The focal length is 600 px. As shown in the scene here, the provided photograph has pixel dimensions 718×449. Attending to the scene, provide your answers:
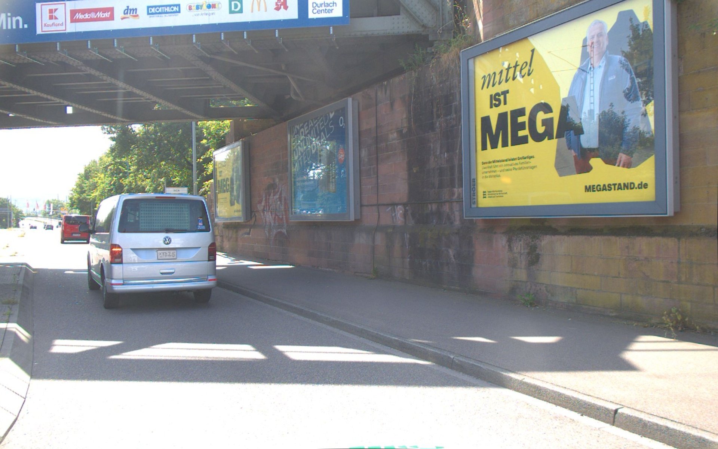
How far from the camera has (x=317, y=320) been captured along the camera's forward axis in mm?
9206

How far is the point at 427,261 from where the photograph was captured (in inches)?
472

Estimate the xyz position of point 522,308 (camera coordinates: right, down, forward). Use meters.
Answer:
(2.43, 1.28, 9.28)

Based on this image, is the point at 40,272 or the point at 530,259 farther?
the point at 40,272

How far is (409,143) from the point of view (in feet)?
41.2

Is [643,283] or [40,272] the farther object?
[40,272]

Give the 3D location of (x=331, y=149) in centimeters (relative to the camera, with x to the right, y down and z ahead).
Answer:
(-83, -170, 1503)

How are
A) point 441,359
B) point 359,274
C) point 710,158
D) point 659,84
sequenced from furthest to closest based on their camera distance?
1. point 359,274
2. point 659,84
3. point 710,158
4. point 441,359

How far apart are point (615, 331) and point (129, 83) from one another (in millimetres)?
15326

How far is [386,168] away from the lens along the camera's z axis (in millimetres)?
13392

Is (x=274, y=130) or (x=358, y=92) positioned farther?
(x=274, y=130)

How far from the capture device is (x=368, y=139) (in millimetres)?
13985

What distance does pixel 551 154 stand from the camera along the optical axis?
8974 millimetres

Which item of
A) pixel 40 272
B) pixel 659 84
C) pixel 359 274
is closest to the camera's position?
pixel 659 84

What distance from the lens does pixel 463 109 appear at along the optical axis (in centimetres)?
1062

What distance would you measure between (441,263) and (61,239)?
121ft

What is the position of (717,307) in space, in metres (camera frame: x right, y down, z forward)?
(4.11, 0.96, 7.03)

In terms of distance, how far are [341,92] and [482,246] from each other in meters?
8.30

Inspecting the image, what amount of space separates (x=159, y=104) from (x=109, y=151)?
2624 centimetres

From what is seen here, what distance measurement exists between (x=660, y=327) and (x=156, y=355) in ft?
20.1

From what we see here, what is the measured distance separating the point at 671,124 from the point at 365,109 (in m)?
7.66

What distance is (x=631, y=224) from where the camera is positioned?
8105 mm

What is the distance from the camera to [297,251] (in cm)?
1748
